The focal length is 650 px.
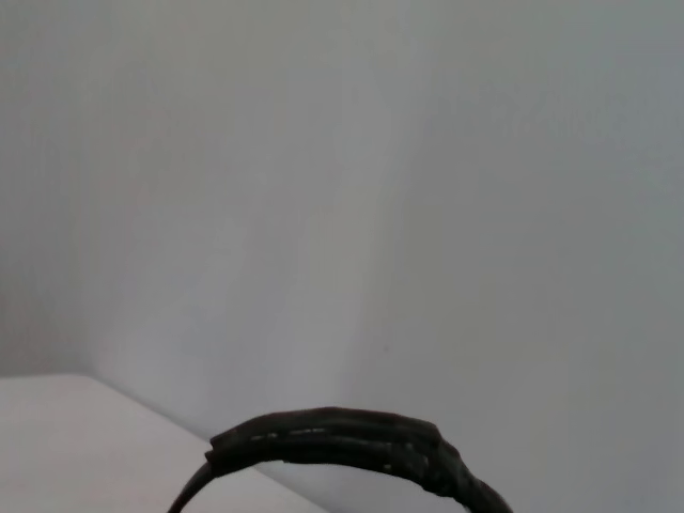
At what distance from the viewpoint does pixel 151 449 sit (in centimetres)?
63.5

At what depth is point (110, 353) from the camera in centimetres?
81.0

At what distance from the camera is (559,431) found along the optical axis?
1.536ft

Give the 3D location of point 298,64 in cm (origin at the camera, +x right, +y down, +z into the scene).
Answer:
(-4.8, -18.5, 62.1)

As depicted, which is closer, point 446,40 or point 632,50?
point 632,50

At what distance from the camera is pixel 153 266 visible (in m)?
0.76

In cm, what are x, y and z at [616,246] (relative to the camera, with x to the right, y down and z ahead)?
(18.2, -0.8, 44.4)

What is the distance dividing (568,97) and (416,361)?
0.777ft

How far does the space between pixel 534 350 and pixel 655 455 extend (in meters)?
0.10

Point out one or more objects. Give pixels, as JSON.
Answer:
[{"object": "ribbed handle", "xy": [342, 440]}]

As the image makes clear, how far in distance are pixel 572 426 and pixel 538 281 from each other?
0.10 metres

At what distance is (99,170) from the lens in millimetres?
823

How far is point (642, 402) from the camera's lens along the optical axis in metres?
0.43

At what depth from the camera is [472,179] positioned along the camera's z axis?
50.9cm

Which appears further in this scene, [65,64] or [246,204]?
[65,64]

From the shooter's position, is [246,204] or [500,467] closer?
[500,467]

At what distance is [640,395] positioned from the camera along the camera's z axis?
436mm

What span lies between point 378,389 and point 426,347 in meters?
0.06
